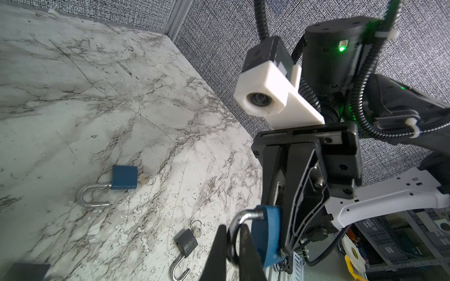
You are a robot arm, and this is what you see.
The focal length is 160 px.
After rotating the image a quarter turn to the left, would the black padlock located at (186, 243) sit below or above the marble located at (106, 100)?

above

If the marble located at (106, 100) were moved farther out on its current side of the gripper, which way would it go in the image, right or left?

left

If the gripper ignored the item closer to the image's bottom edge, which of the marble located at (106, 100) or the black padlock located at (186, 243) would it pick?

the marble

